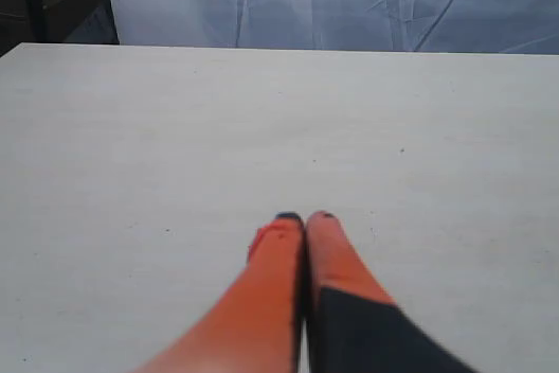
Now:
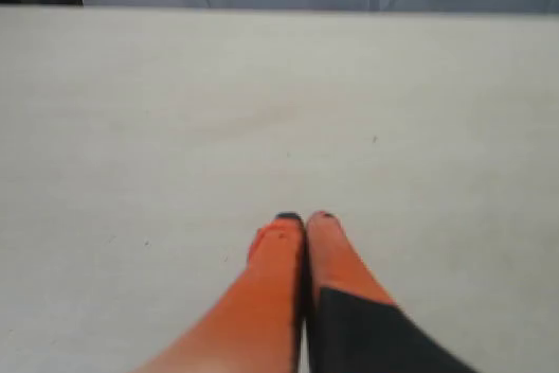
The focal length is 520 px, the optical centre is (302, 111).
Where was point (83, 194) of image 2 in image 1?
[110, 186]
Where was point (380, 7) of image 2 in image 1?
[404, 49]
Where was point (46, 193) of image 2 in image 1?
[74, 185]
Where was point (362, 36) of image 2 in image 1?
[387, 65]
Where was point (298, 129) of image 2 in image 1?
[324, 137]
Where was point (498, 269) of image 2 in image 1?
[537, 256]
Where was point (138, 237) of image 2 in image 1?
[162, 223]
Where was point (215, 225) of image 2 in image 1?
[240, 213]
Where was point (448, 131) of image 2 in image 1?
[477, 140]
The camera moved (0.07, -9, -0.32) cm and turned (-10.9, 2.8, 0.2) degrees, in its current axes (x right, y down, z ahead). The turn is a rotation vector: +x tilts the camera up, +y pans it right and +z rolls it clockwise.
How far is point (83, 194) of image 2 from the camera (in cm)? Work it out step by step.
Same point in image 1: (110, 186)
Lens distortion: small
Corrected for the turn = (110, 186) rotated by (10.9, -2.8, -0.2) degrees = (83, 88)
Disparity in y = 88 - 194 = -106 px
Pixels from centre = 88 - 111 = -23 px
Depth = (focal length * move down - pixels from centre * move ahead) / disparity = (520 * (-9) - (-23) * (-0.32)) / (-106) = (-4680 - 7.36) / (-106) = -4687.36 / (-106) = 44.2 cm
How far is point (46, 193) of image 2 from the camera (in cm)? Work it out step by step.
Same point in image 1: (74, 185)
Lens distortion: small
Corrected for the turn = (74, 185) rotated by (10.9, -2.8, -0.2) degrees = (45, 87)
Disparity in y = 87 - 193 = -106 px
Pixels from centre = 87 - 111 = -24 px
Depth = (focal length * move down - pixels from centre * move ahead) / disparity = (520 * (-9) - (-24) * (-0.32)) / (-106) = (-4680 - 7.68) / (-106) = -4687.68 / (-106) = 44.2 cm
